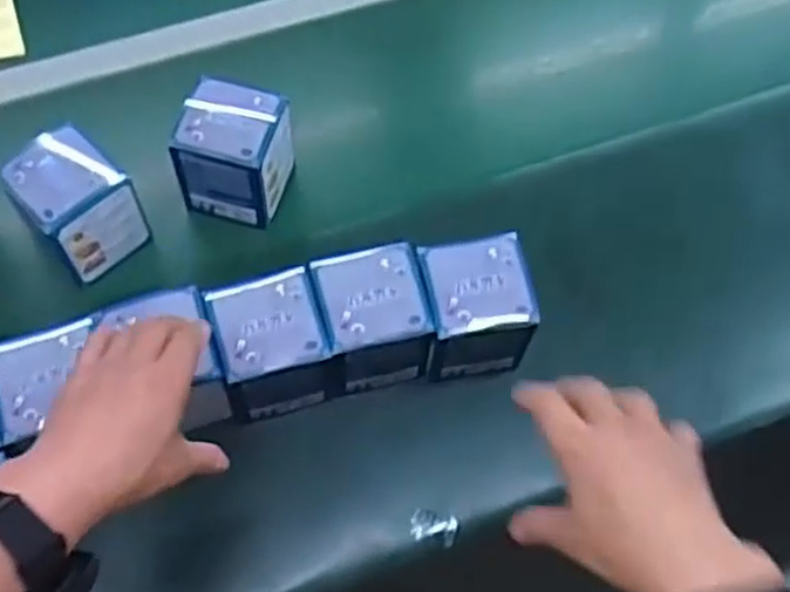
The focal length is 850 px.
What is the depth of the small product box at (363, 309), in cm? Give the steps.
Edges: (359, 251), (396, 383)
Actual size ~ 11.1 cm
Size in the image = sqrt((396 - 359)**2 + (383 - 251)**2) = 137 px
Depth = focal length * actual size / size in the image = 850 * 11.1 / 137 = 68.9 cm
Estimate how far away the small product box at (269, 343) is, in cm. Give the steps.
Edges: (254, 280), (291, 412)
Actual size ~ 10.9 cm
Size in the image = sqrt((291 - 254)**2 + (412 - 280)**2) = 137 px
Depth = focal length * actual size / size in the image = 850 * 10.9 / 137 = 67.6 cm
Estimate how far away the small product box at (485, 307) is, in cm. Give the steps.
Edges: (471, 241), (488, 374)
Actual size ~ 11.0 cm
Size in the image = sqrt((488 - 471)**2 + (374 - 241)**2) = 134 px
Depth = focal length * actual size / size in the image = 850 * 11.0 / 134 = 69.8 cm
